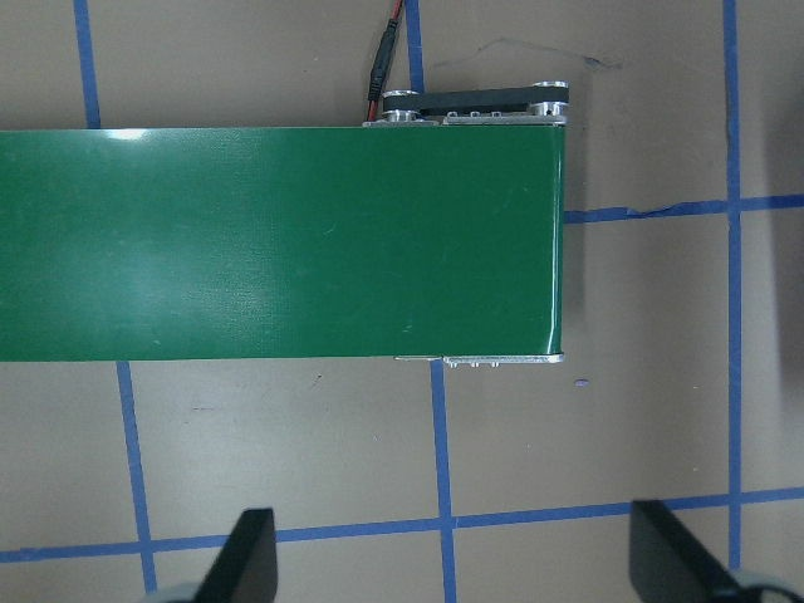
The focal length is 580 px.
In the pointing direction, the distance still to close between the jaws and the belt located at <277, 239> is 8.8 in.
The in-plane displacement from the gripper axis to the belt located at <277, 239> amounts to 3.8 in left and 3.1 in up.
